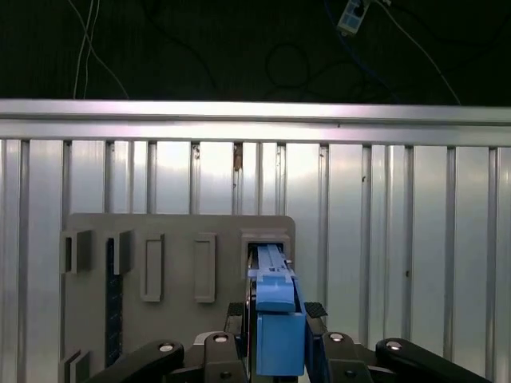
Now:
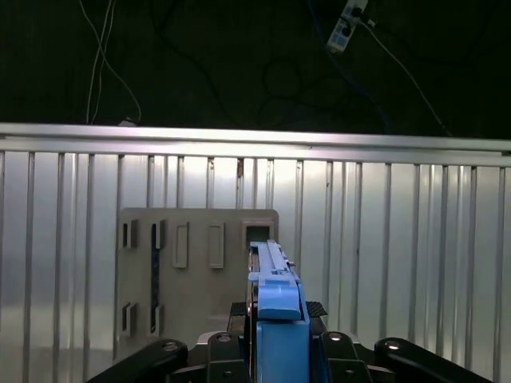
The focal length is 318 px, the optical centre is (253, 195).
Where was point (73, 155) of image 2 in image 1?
[0, 142]
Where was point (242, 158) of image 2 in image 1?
[240, 142]
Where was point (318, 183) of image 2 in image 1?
[350, 178]
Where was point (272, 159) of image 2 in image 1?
[284, 144]
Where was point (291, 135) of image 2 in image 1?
[311, 108]
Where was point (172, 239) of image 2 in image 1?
[140, 262]
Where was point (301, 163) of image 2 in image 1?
[325, 148]
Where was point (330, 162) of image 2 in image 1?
[368, 146]
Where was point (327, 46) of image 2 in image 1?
[338, 28]
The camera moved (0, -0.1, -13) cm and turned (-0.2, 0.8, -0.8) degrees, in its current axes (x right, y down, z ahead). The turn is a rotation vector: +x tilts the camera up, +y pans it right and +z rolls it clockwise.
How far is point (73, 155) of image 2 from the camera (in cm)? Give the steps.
Match in image 1: (0, 142)
Lens distortion: small
With the camera's turn undone = (0, 142) rotated by (0.2, -0.8, 0.8) degrees = (-7, 137)
Disparity in x = -7 − 73 = -80 px
Pixels from centre = -7 − 253 = -260 px
Depth = (focal length × move right − pixels from centre × move ahead) / disparity = (318 × 0 − (-260) × (-13)) / (-80) = (0 − 3380) / (-80) = -3380 / (-80) = 42.2 cm
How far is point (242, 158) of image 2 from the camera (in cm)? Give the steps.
Match in image 1: (240, 142)
Lens distortion: small
With the camera's turn undone = (240, 142) rotated by (0.2, -0.8, 0.8) degrees = (236, 141)
Disparity in y = 141 − 158 = -17 px
Pixels from centre = 141 − 195 = -54 px
Depth = (focal length × move down − pixels from centre × move ahead) / disparity = (318 × (-0.1) − (-54) × (-13)) / (-17) = (-31.8 − 702) / (-17) = -733.8 / (-17) = 43.2 cm
